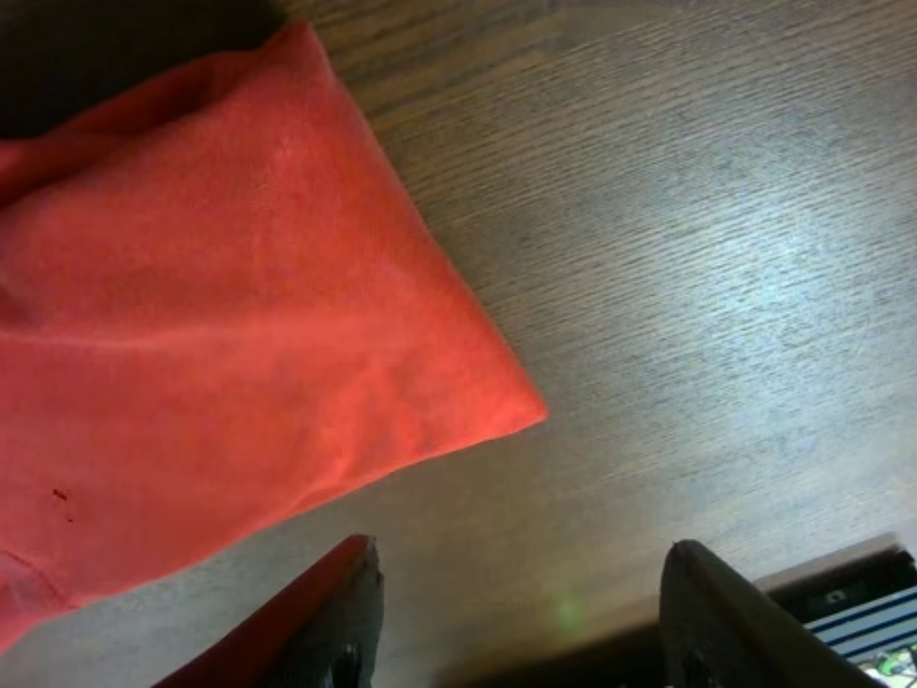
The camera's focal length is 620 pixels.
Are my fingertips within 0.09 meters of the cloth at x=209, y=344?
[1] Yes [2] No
2

